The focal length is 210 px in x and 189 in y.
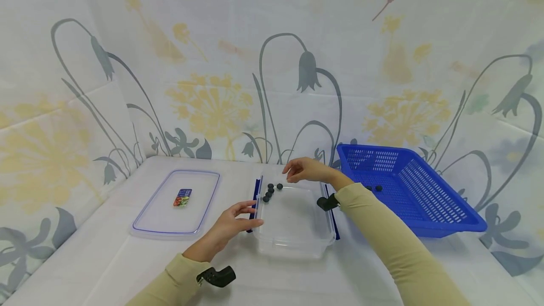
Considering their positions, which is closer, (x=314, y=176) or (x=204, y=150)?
(x=314, y=176)

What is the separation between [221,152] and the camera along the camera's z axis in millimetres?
751

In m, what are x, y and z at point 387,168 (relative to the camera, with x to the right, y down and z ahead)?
(0.432, 0.061, 0.753)

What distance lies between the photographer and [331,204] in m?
0.459

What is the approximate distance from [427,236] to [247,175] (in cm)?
52.3

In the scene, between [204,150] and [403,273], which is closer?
[403,273]

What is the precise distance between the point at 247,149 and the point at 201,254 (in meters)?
0.429

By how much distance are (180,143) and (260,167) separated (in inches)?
11.74

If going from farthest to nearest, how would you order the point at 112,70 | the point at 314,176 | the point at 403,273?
1. the point at 112,70
2. the point at 314,176
3. the point at 403,273

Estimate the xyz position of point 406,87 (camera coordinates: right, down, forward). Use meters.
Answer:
(0.388, -0.208, 0.581)

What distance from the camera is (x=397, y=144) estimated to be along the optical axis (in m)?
0.714

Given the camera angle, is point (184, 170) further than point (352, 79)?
Yes

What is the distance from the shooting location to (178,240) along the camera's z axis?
491 millimetres

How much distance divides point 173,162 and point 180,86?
1.012 feet

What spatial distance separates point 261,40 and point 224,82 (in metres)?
0.156

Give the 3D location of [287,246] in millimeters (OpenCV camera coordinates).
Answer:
(42, 245, 488)

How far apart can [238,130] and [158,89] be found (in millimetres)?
265

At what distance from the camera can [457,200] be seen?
514 millimetres

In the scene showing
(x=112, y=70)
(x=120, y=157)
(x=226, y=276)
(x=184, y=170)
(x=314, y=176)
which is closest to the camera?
(x=226, y=276)

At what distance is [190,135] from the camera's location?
2.304 feet

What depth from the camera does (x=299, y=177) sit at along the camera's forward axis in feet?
1.665

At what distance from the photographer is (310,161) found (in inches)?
19.69

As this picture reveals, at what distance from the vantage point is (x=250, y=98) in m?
0.604
